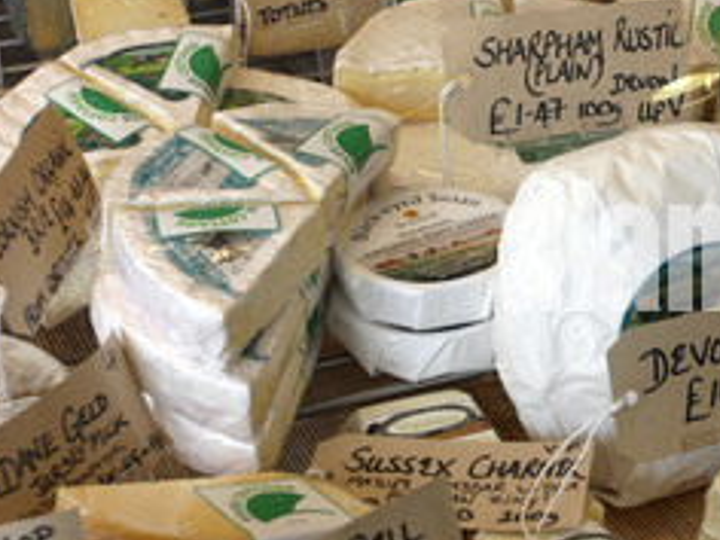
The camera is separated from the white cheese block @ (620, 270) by 110.5 cm.
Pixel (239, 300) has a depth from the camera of 108.2 cm.
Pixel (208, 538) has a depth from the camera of 101.1 cm.
